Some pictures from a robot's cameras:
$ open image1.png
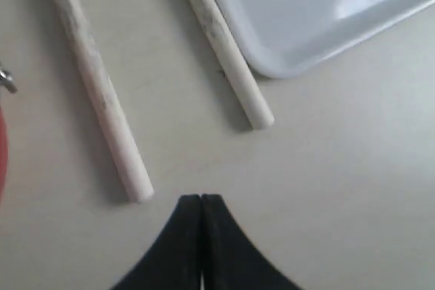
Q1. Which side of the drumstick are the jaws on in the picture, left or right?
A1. right

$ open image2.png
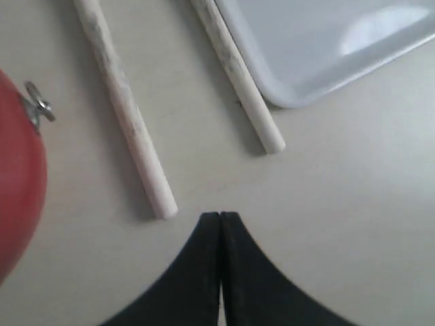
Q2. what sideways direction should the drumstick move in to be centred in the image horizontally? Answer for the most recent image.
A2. right

